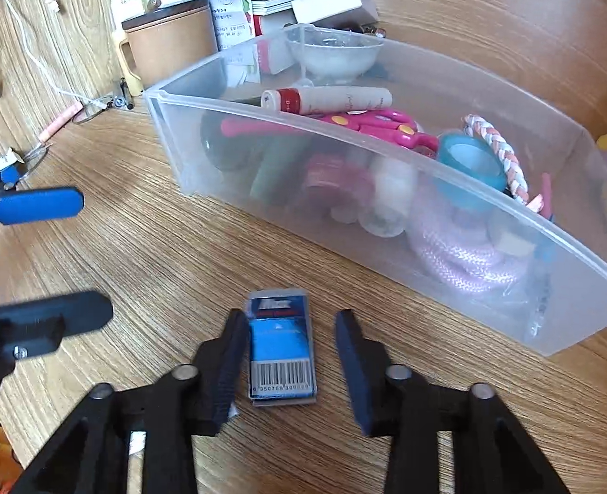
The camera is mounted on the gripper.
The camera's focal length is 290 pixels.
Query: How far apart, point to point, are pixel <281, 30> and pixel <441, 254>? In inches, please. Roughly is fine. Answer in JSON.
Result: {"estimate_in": 8}
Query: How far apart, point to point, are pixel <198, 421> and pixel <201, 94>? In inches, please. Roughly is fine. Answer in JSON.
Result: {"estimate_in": 6}
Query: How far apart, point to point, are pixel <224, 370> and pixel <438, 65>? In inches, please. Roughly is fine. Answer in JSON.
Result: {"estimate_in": 9}
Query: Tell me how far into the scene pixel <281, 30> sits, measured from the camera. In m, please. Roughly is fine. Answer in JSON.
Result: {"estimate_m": 0.18}
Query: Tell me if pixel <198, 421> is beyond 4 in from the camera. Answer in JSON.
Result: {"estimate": false}
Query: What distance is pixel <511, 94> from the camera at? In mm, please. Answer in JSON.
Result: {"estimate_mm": 147}
